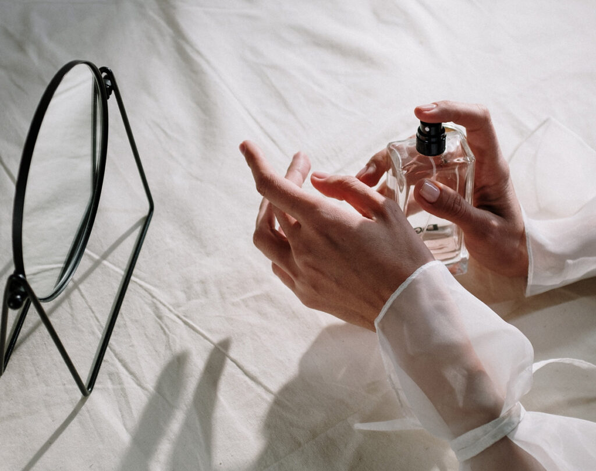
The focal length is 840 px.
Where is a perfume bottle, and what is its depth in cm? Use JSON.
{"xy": [443, 169], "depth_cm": 56.9}
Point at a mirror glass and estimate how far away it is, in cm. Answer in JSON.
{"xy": [61, 181], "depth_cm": 56.6}
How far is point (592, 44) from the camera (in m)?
0.80
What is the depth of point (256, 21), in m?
0.84
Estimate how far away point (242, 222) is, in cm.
67.1
